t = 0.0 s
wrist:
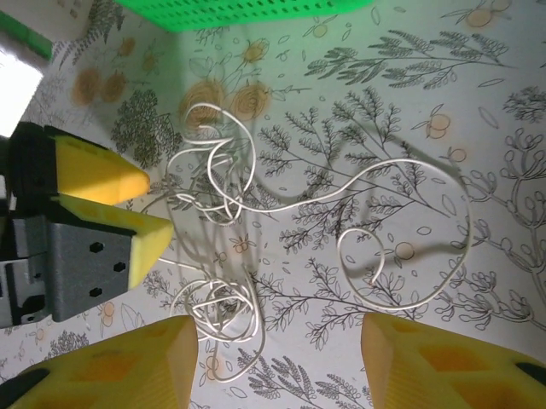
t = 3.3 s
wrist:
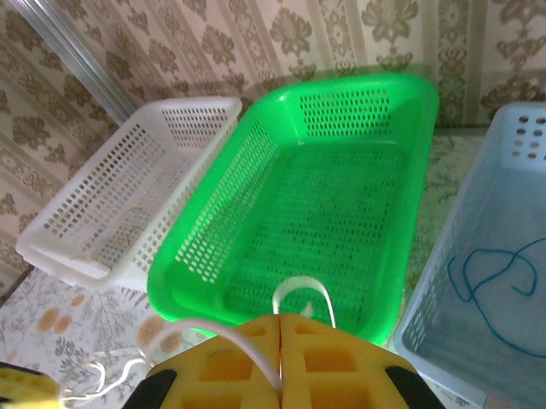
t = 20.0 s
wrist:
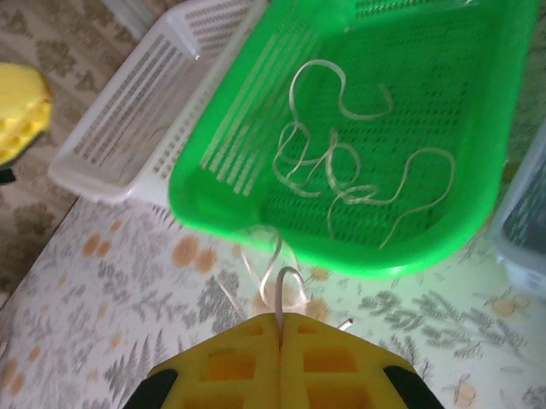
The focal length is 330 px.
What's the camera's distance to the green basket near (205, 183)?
33.0 centimeters
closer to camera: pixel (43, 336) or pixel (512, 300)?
pixel (512, 300)
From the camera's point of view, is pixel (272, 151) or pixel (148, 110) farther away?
pixel (148, 110)
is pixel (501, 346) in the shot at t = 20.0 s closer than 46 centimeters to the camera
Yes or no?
yes
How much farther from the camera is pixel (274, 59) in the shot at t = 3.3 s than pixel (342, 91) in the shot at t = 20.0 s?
14.1 centimeters
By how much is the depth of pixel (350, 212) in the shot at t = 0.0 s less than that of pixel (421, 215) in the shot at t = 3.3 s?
21.7 centimeters
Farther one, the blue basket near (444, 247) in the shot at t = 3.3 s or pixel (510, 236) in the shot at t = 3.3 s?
pixel (510, 236) in the shot at t = 3.3 s
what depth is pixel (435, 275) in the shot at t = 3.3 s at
28.7 centimeters
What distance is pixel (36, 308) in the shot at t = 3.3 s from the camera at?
55.3 centimeters
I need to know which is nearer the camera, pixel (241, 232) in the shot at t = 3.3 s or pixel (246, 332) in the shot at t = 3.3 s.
pixel (246, 332) in the shot at t = 3.3 s
